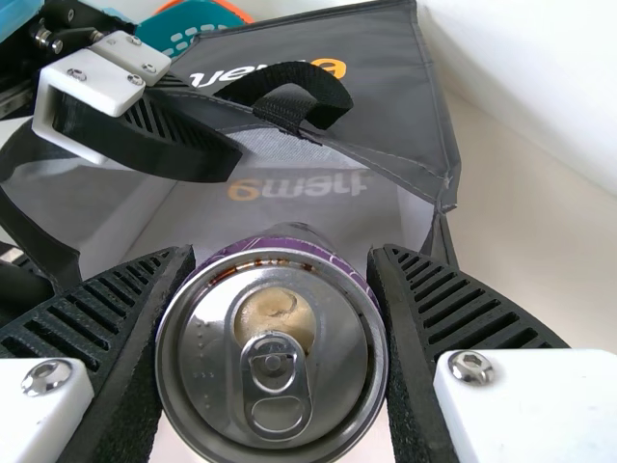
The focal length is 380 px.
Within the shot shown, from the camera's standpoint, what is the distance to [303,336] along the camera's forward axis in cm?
8.9

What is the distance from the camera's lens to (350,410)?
0.09 m

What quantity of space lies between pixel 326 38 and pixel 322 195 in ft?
0.57

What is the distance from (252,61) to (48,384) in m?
0.39

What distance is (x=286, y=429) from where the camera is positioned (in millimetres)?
84

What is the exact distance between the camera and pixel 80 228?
26.4 cm

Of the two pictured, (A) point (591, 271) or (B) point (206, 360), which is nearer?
(B) point (206, 360)

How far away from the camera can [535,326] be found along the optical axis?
3.00 inches

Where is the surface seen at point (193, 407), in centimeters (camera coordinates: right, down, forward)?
(-2.7, 4.1, 8.8)

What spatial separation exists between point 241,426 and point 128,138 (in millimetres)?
149

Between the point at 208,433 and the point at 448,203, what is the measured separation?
131 millimetres

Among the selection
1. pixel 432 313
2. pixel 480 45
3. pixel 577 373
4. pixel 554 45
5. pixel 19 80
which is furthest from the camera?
pixel 480 45

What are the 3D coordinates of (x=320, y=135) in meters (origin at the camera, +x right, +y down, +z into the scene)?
(0.006, -0.054, 0.213)

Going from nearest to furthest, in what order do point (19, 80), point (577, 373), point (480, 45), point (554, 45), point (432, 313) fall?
point (577, 373)
point (432, 313)
point (19, 80)
point (554, 45)
point (480, 45)

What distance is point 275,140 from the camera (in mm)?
223

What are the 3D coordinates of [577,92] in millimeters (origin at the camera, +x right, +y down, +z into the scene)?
(259, -134, 361)

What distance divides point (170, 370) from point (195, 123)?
0.16m

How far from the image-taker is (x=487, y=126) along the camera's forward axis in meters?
0.48

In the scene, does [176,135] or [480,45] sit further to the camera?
[480,45]

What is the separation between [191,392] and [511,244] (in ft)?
1.31

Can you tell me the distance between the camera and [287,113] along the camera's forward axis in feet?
0.66

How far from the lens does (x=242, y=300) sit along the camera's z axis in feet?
0.29

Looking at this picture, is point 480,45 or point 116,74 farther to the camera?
point 480,45
